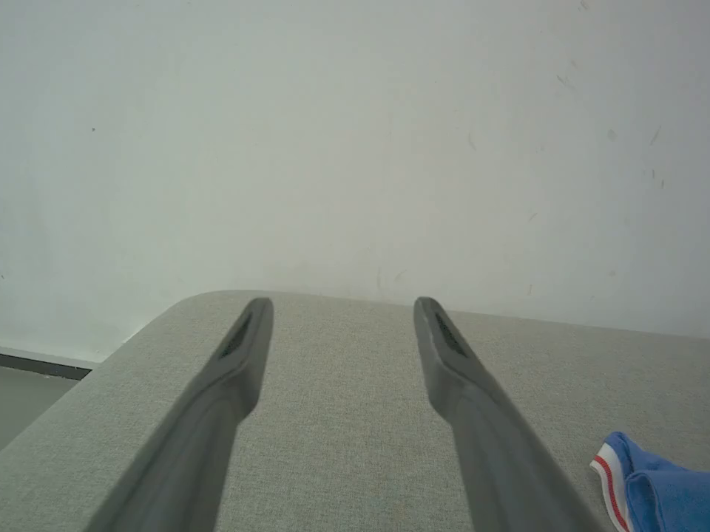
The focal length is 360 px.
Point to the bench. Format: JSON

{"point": [343, 414]}

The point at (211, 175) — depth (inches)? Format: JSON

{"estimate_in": 25.9}

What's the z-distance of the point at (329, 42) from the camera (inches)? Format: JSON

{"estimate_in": 22.1}

